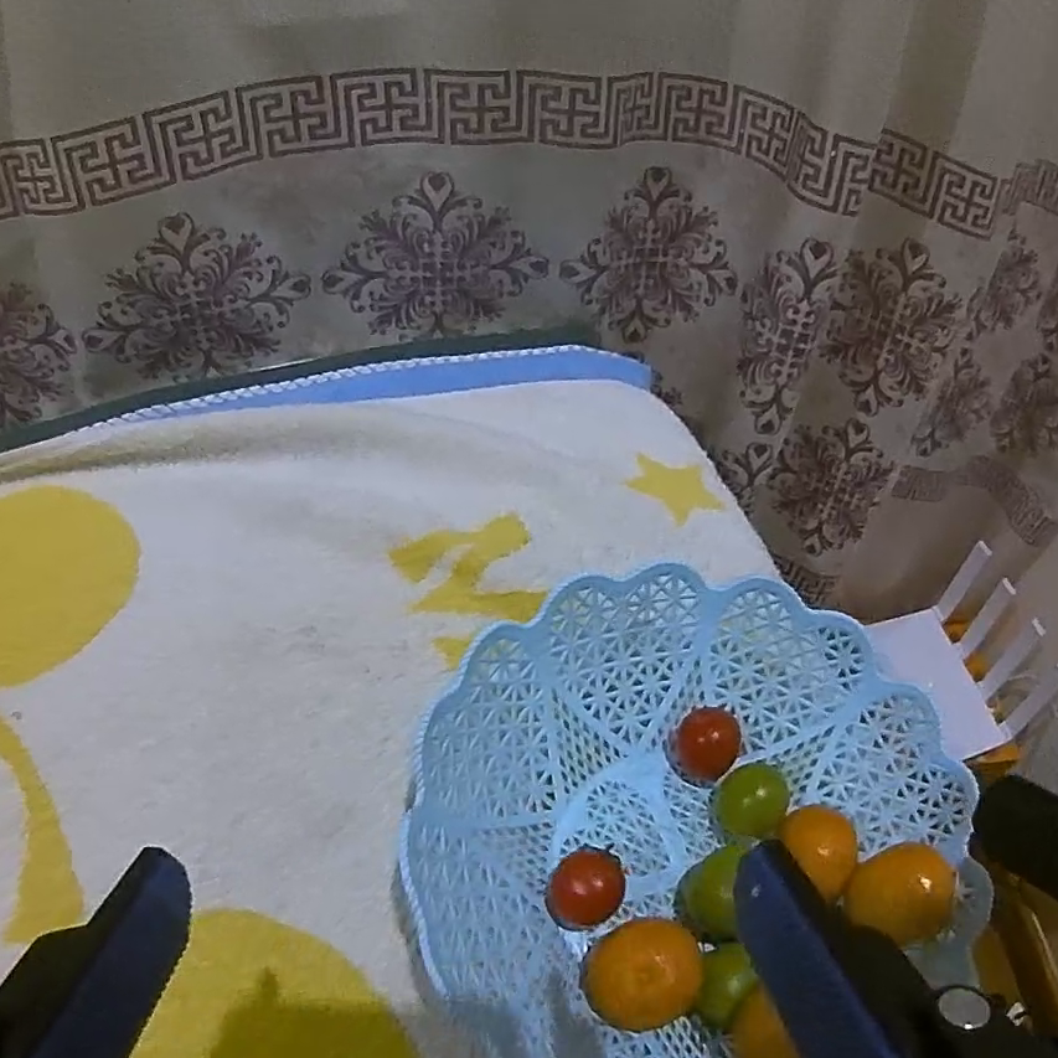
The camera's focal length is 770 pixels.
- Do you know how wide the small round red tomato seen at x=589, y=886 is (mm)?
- About 26mm.
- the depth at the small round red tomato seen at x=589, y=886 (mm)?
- About 246mm.
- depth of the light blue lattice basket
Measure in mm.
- About 286mm.
